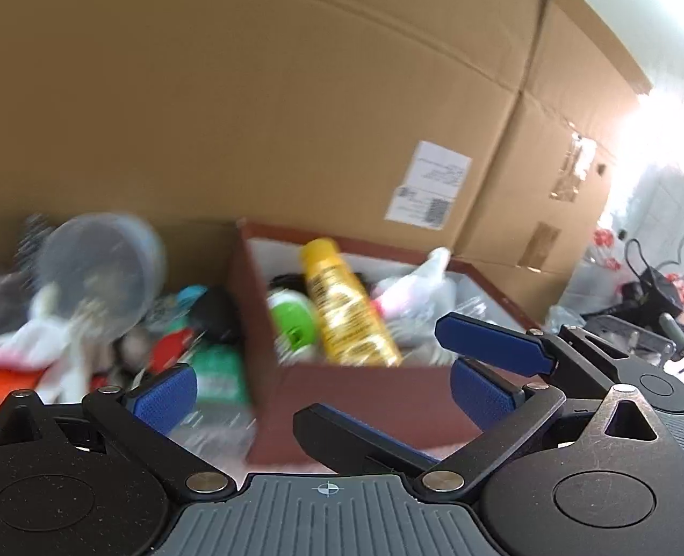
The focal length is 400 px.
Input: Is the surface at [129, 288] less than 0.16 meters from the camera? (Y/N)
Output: N
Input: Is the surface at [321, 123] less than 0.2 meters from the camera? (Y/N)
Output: N
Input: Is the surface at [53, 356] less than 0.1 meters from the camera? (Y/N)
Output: N
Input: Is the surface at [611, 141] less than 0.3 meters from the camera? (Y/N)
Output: N
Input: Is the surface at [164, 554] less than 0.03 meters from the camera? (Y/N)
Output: N
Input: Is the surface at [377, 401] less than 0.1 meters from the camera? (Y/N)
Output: N
